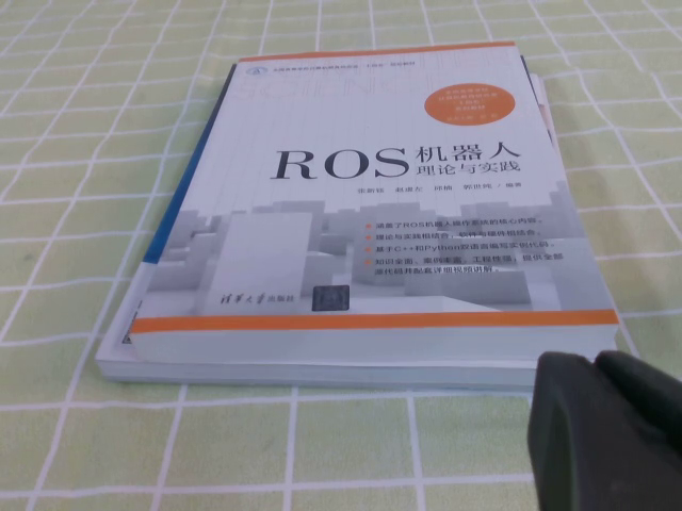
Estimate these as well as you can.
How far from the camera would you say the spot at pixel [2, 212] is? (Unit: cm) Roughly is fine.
Depth: 41cm.
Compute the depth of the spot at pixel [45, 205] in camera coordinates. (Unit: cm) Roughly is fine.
Approximately 41cm.
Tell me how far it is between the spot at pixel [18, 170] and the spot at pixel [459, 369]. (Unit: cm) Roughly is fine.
Straight line: 34cm.
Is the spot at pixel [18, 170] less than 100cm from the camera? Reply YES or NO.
YES
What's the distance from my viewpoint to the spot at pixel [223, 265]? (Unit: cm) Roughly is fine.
30cm, roughly.
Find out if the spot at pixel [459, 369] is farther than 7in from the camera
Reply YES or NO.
YES
